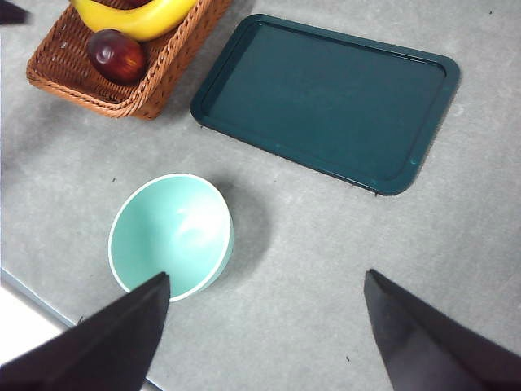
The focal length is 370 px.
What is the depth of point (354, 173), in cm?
36.4
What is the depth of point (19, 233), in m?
0.444
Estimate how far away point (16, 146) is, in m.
0.496
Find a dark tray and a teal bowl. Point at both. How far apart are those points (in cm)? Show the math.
Dark tray: pixel (326, 102), depth ≈ 40.2 cm
Teal bowl: pixel (171, 235), depth ≈ 38.8 cm
Gap in the image plane ≈ 22.1 cm
Depth gap = 40.2 − 38.8 = 1.4 cm
Distance = √(gap in the image plane² + depth gap²) = √(22.1² + 1.4²) = 22.1 cm
